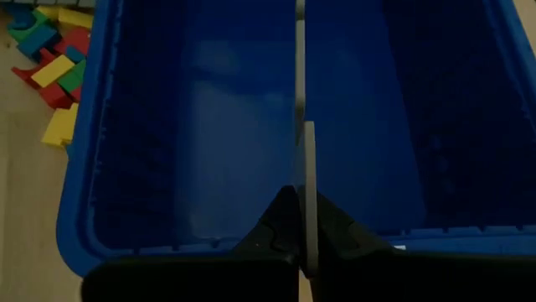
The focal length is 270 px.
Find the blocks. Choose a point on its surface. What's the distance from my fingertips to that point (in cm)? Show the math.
Where the fingertips would meet: pixel (296, 198), depth: about 10.9 cm
Blocks: pixel (54, 72), depth: about 42.9 cm
Forward = object depth - fingertip depth = 42.9 - 10.9 = 32.0 cm
Right of the fingertips: about -35.6 cm
Down from the fingertips: about -14.6 cm
Total distance = sqrt(forward^2 + right^2 + down^2) = sqrt(32.0^2 + (-35.6)^2 + (-14.6)^2) = 50.0 cm
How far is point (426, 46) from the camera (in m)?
0.38
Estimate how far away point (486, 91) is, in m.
0.29
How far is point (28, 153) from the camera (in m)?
0.41
